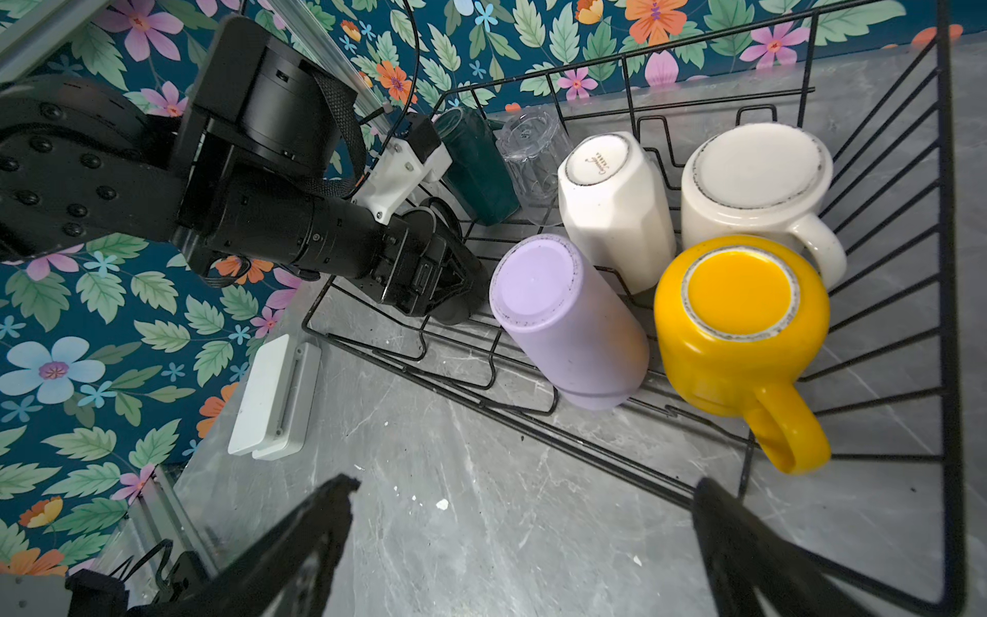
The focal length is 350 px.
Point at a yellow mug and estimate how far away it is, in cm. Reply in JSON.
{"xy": [742, 301], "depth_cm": 17.4}
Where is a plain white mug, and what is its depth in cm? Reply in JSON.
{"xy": [759, 174], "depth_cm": 21.9}
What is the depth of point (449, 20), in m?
0.530
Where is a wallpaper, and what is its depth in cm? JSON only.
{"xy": [128, 348], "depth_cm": 53.3}
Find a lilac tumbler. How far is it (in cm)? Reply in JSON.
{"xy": [560, 311], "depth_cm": 18.2}
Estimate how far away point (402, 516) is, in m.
0.340
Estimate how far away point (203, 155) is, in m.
0.186
